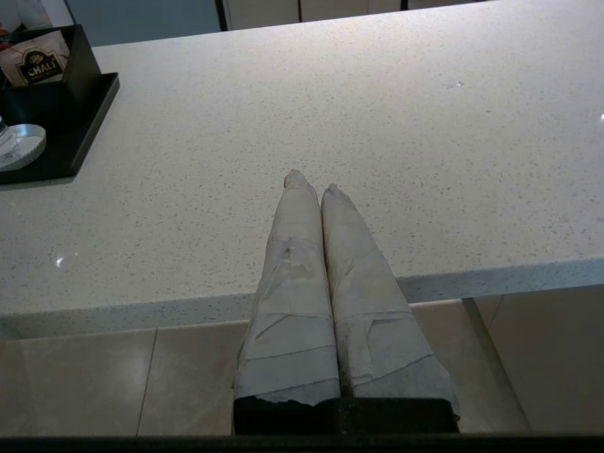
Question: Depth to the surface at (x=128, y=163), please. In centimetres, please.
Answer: 43.3 centimetres.

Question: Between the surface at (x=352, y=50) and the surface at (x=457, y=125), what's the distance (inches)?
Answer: 9.4 inches.

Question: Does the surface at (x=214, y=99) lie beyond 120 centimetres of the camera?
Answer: No.

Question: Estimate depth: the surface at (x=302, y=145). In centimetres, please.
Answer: 43.2 centimetres.

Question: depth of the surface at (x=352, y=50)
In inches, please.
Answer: 23.4 inches.

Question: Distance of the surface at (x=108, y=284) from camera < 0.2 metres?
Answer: No.

